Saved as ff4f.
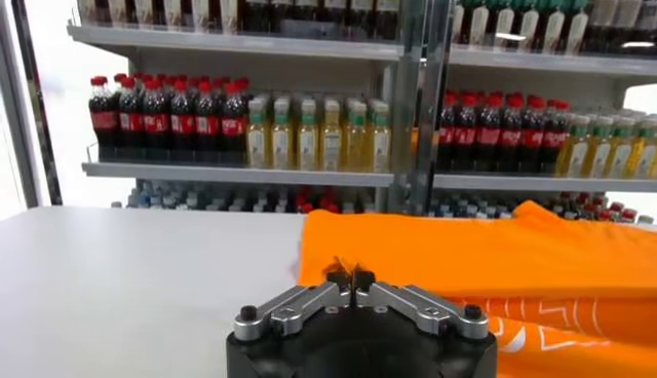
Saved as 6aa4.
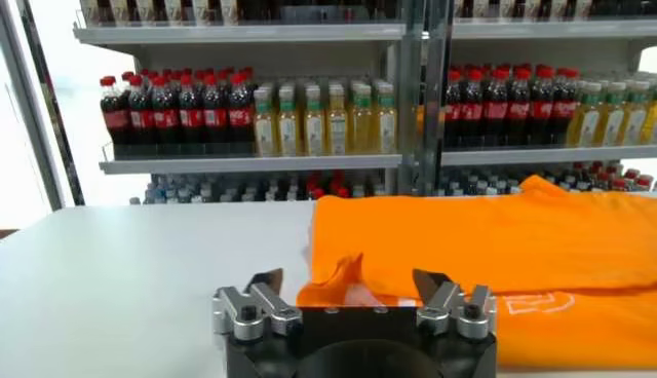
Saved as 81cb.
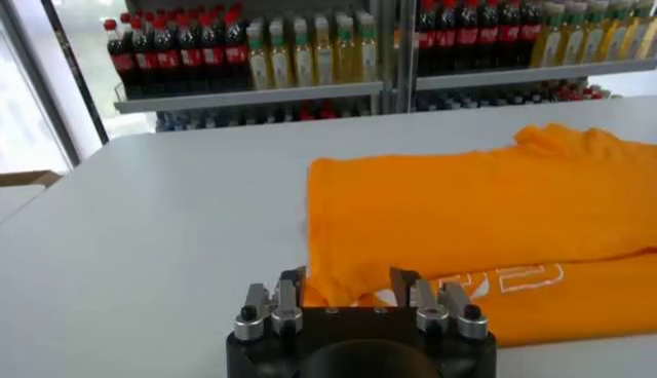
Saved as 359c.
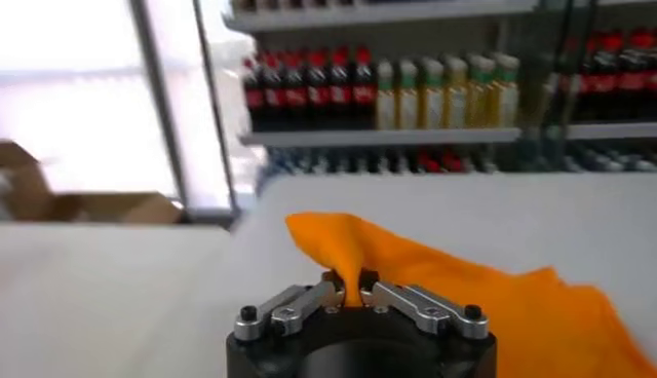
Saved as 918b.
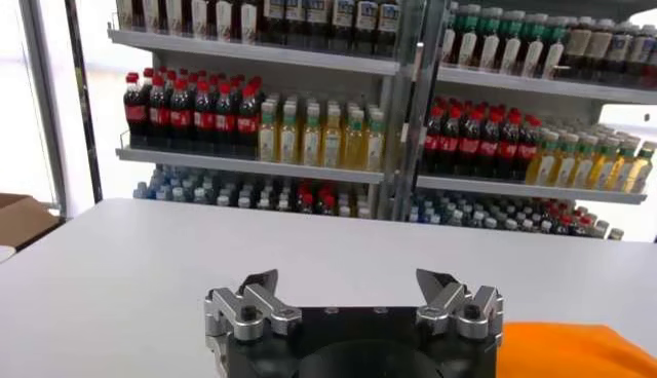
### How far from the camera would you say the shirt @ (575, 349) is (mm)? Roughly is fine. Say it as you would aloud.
Three hundred eighty millimetres

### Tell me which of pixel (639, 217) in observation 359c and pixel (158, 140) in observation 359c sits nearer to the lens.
Pixel (639, 217) in observation 359c

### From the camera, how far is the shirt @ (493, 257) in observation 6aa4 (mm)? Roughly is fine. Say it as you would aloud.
Three hundred forty-eight millimetres

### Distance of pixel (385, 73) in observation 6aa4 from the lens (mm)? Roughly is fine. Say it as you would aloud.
One thousand two hundred eighty-four millimetres

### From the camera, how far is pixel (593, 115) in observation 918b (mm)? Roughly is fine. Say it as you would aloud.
One thousand four hundred eighty-nine millimetres

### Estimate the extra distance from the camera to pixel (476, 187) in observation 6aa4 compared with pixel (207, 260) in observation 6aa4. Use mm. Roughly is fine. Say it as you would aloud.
Seven hundred seventy-seven millimetres

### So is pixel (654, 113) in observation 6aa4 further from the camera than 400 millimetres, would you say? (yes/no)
Yes

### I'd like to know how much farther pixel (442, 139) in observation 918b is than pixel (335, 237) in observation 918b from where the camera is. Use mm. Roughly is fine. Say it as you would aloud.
Five hundred eighty-four millimetres

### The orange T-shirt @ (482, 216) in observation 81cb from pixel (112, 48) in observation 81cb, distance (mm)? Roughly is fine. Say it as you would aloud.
One thousand one hundred seventy-one millimetres

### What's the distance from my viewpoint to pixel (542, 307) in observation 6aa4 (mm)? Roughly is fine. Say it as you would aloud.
Two hundred seventy-five millimetres

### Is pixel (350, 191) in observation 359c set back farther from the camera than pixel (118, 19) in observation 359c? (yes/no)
No

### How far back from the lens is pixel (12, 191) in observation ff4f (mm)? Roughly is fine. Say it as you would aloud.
One thousand six hundred thirty-five millimetres

